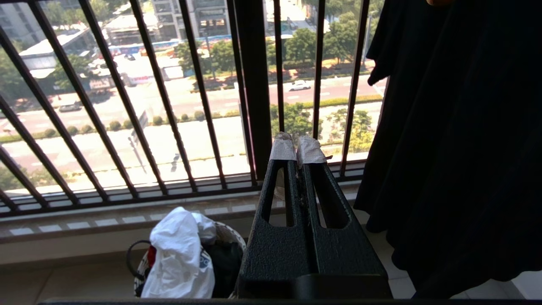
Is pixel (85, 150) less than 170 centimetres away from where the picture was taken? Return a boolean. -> True
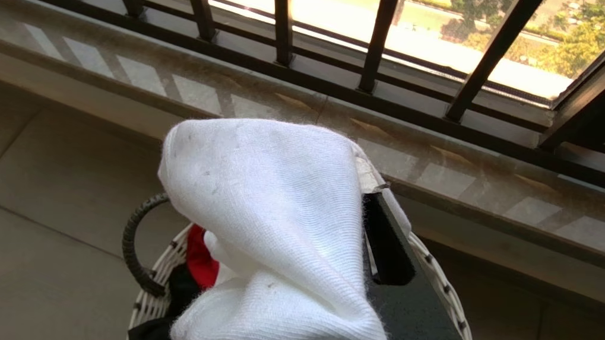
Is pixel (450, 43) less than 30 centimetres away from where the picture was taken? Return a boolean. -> False
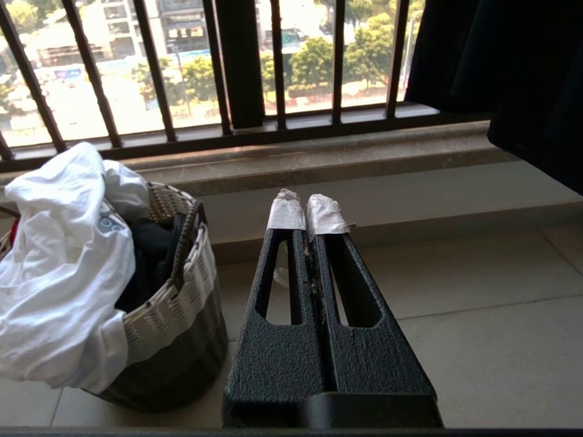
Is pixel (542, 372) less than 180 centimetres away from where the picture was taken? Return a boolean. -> True
